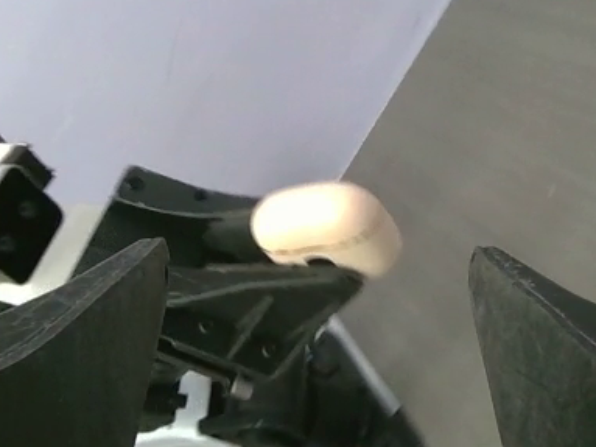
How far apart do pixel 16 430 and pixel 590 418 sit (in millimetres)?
77

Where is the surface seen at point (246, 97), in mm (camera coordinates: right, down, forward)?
(-59, -146, 703)

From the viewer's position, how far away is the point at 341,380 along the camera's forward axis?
55.0 cm

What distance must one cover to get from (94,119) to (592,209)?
19.50 inches

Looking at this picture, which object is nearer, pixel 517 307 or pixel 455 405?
pixel 517 307

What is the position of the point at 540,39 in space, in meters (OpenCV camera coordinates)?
(0.218, -0.165, 0.526)

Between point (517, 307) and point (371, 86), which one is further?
point (371, 86)

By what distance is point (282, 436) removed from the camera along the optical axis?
450 millimetres

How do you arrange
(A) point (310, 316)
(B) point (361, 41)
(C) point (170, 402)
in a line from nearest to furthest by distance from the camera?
(A) point (310, 316) < (C) point (170, 402) < (B) point (361, 41)

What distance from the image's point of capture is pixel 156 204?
27.2cm

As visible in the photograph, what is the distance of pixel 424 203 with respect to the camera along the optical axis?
577 millimetres

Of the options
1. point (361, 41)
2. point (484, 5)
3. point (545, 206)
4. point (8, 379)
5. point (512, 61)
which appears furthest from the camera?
point (361, 41)

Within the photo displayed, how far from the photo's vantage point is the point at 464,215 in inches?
20.82

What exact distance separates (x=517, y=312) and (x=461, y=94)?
510mm

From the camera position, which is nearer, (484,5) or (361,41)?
(484,5)

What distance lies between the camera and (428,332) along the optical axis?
0.516 meters

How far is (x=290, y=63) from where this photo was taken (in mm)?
701

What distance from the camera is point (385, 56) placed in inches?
29.02

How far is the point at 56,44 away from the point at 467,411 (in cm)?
50.9

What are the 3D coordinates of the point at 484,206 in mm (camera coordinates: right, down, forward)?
(159, -15, 512)

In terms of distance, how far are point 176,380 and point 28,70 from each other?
0.393m

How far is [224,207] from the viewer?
0.269m

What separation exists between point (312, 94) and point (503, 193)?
305mm
